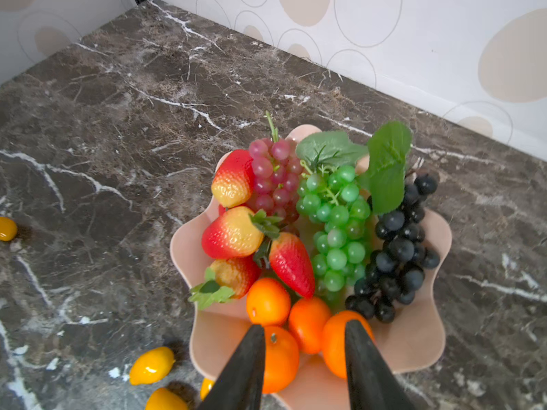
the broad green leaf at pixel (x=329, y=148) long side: 7.2 cm.
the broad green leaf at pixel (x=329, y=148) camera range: 23.8 cm.
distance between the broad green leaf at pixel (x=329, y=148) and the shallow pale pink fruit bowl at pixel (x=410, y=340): 17.4 cm.
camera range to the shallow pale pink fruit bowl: 18.6 cm.
